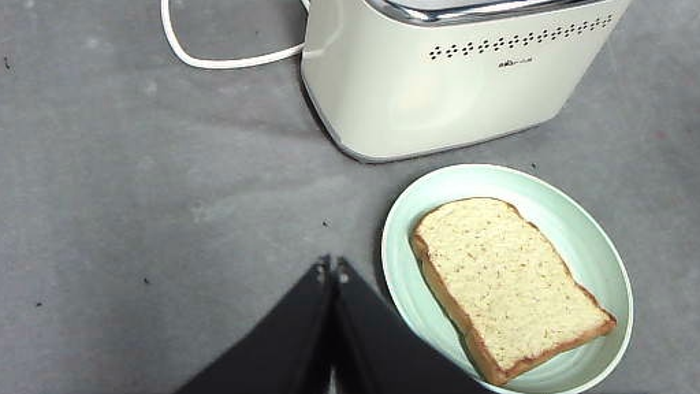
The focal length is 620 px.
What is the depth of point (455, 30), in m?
0.43
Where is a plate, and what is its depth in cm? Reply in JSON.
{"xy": [565, 223], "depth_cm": 52.2}
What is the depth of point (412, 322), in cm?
45.9
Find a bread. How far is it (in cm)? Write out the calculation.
Location: (495, 274)
Opposite edges: (462, 199), (553, 355)
Apparent size = √((553 - 462)² + (355 - 199)²) = 181 px
Actual size ≈ 14.0 cm
Distance from the camera = focal length · actual size / apparent size = 620 · 14.0 / 181 = 48.0 cm
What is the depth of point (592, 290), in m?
0.49
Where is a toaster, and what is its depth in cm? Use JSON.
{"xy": [453, 45], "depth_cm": 44.1}
